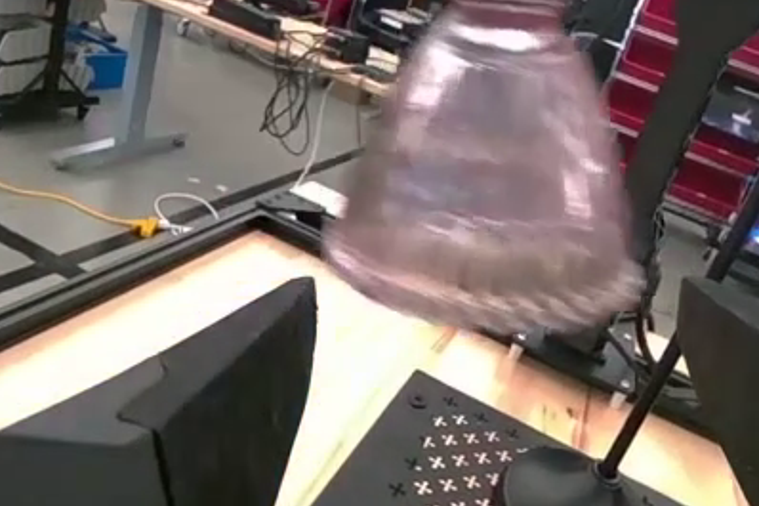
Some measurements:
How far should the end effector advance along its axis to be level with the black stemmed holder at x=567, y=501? 87 millimetres.
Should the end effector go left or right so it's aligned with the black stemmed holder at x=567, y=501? Right.
